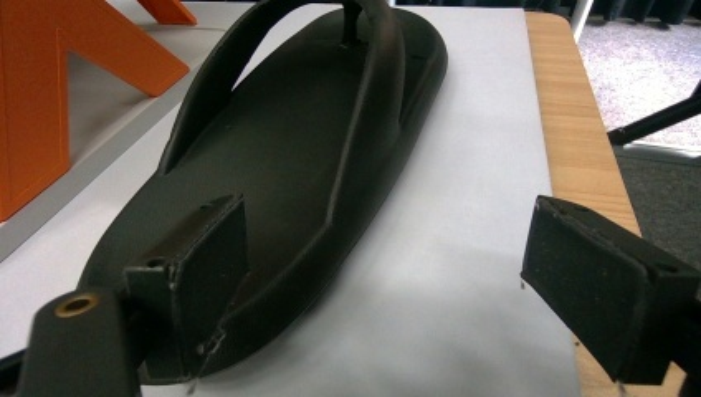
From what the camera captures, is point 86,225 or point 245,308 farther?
point 86,225

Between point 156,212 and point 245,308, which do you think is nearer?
point 245,308

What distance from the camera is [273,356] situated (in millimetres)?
121

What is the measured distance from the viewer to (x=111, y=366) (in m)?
0.047

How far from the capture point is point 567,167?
0.203 metres

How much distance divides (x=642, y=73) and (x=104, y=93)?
1.680 meters

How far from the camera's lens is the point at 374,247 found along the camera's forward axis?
0.498 feet

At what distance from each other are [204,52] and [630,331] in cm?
30.1

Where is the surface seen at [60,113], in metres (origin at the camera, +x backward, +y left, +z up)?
(-0.172, 0.139, 0.041)

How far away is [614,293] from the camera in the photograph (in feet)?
0.225

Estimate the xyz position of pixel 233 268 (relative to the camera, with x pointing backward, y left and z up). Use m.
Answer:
(-0.087, 0.028, -0.017)

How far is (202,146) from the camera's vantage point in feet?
0.551

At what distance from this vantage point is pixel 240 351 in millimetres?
104

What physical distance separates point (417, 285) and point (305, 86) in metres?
0.132

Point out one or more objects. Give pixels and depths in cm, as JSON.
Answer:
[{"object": "orange rack leg", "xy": [61, 76], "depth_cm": 17.1}]

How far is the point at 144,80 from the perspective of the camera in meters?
0.217

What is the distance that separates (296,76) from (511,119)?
131 millimetres

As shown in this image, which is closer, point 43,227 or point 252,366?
point 252,366
